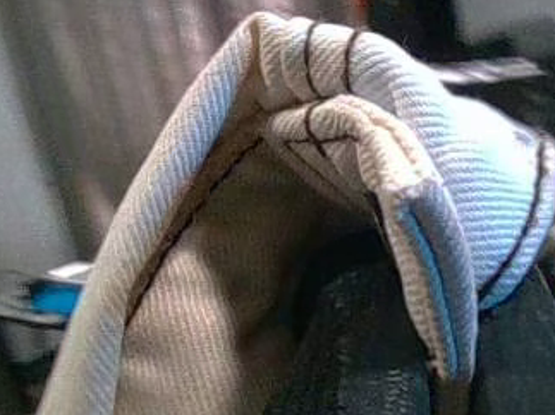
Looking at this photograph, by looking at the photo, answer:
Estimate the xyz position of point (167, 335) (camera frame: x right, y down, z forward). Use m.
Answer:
(-0.013, 0.016, 0.086)

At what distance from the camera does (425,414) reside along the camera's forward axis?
59mm

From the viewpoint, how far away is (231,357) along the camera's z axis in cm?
8.7

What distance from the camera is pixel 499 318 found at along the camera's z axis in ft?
0.219

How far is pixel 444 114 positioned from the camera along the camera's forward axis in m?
0.069

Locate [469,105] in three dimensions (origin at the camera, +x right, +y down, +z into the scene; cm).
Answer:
(2.0, -1.1, 7.1)

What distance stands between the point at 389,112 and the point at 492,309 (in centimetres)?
2.3

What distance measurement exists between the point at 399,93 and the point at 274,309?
0.035 metres

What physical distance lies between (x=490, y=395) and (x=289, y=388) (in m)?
0.018

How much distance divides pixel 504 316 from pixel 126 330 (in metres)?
0.045

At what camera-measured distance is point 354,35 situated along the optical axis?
0.244 feet

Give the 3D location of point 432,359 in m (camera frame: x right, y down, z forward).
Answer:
(0.014, 0.014, 0.063)

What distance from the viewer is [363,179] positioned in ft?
0.227

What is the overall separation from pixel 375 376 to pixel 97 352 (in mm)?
39

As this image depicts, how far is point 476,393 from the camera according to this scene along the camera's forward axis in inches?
2.43

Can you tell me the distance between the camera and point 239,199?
90 mm

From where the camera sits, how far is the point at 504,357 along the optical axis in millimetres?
62
